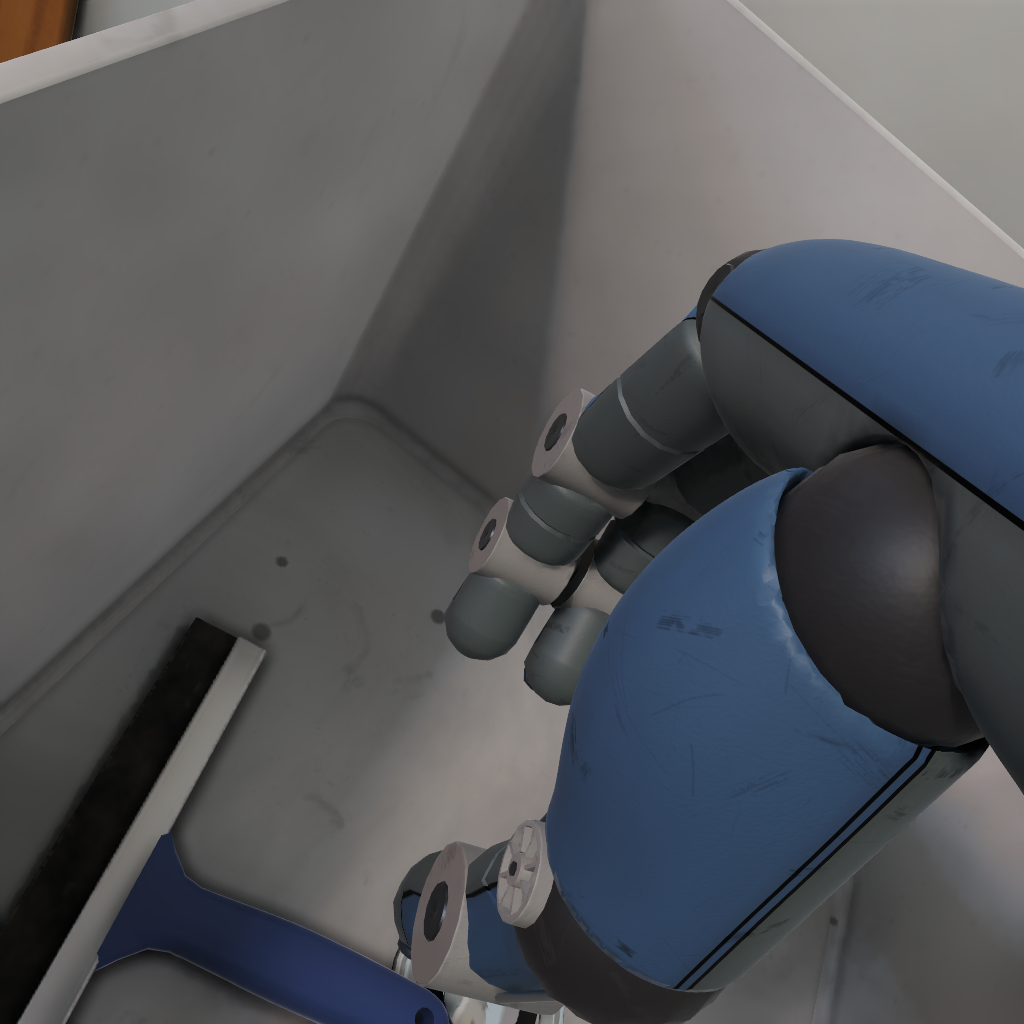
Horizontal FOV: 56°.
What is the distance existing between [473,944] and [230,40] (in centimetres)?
20.9

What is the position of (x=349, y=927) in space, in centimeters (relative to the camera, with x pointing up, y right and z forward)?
(-18.8, -7.4, 43.2)

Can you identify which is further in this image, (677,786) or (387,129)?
(387,129)

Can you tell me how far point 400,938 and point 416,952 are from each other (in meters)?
0.033

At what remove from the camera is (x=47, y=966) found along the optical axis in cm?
36.2

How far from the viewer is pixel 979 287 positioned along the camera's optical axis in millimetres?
127

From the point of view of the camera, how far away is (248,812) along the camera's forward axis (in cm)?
43.7

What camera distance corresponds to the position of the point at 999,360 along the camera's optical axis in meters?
0.109

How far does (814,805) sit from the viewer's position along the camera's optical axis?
0.117 metres

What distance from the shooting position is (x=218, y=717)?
44.0 cm

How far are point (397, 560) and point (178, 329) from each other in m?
0.262

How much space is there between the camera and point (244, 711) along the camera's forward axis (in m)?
0.461

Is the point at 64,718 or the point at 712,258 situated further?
the point at 712,258

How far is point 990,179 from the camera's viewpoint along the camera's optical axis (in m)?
0.501

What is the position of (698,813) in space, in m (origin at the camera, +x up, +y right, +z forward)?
(-0.039, 0.024, 0.123)

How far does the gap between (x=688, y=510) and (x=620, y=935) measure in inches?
6.01

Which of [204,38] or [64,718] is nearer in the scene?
[204,38]

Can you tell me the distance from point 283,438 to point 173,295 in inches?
10.02

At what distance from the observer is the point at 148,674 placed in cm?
44.8

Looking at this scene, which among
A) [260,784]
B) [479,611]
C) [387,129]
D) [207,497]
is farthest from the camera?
[207,497]

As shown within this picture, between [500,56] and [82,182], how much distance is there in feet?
0.885

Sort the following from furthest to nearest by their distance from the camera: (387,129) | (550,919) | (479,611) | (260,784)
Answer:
(260,784)
(387,129)
(479,611)
(550,919)

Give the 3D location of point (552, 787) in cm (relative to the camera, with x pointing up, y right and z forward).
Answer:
(-15.1, 2.2, 52.4)
